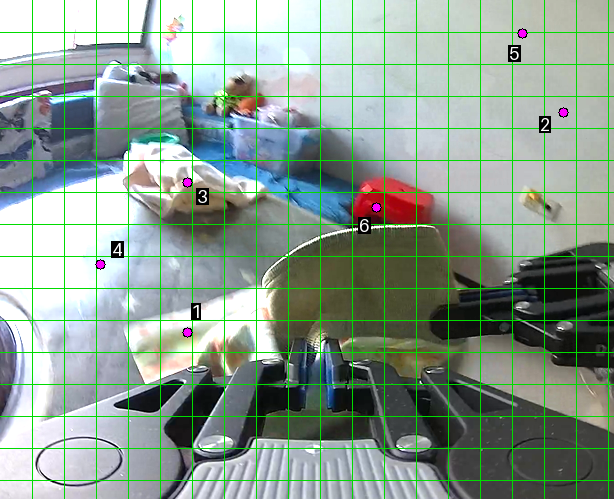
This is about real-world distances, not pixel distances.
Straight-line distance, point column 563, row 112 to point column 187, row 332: 1571 millimetres.
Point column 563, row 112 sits 1049 millimetres from the camera.
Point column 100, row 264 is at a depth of 358 millimetres.
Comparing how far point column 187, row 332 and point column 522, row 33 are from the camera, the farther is point column 522, row 33.
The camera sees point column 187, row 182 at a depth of 468 millimetres.
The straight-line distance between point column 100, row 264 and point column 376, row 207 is 1150 millimetres.
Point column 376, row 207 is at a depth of 1358 millimetres.
